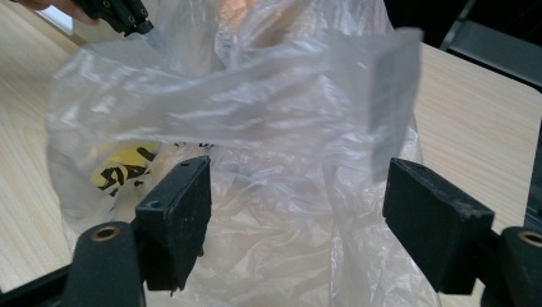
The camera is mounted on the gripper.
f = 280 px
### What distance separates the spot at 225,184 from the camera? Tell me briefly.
The depth is 23.5 cm.

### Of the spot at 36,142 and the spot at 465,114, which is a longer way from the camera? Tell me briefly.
The spot at 465,114 lies farther out.

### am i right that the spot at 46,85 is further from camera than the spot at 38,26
no

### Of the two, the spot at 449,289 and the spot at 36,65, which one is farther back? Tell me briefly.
The spot at 36,65 is further.

